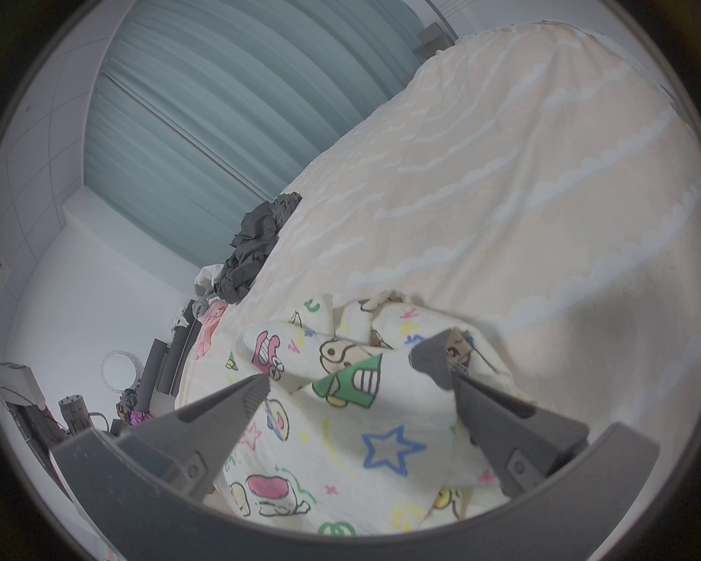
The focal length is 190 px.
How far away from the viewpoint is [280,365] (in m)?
0.127

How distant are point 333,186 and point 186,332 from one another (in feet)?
8.310

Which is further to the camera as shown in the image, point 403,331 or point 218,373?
point 218,373

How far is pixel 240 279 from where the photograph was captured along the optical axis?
49.3 cm

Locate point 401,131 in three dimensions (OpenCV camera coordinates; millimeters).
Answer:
(109, -320, 332)

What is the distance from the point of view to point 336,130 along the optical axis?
1120 millimetres

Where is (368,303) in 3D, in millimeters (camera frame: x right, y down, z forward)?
(12, 15, 127)

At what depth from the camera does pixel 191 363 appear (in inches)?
26.83

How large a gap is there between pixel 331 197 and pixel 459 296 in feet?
1.159

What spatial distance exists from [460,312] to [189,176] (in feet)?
6.990

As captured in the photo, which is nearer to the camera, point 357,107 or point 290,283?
point 290,283

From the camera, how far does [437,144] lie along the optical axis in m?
0.223

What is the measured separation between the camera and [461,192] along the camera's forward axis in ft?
0.525

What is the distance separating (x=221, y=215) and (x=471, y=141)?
6.887 ft

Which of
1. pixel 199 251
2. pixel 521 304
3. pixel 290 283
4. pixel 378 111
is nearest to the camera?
pixel 521 304

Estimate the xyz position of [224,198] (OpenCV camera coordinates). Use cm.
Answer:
(-117.3, -77.0, 147.4)

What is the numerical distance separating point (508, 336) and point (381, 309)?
81 millimetres

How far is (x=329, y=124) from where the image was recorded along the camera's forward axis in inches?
42.64

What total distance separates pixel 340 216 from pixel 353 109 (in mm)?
1247

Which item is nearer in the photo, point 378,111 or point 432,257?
point 432,257

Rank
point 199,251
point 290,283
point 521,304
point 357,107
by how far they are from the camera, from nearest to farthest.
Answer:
1. point 521,304
2. point 290,283
3. point 357,107
4. point 199,251

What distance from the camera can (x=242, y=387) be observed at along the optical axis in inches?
2.67

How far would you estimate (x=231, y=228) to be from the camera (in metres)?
1.746
